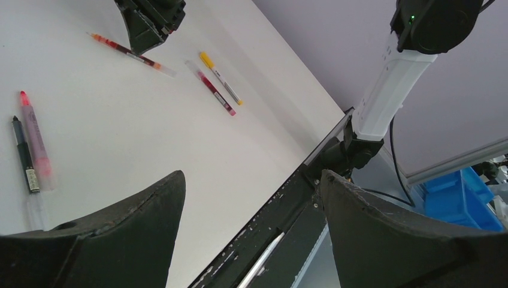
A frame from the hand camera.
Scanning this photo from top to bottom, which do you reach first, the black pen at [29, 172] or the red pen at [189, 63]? the red pen
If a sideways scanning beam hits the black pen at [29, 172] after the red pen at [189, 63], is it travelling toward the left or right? left
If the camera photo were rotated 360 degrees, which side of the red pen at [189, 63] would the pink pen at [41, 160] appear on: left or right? left
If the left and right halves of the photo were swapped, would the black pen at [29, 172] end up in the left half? no
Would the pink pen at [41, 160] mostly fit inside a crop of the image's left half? yes
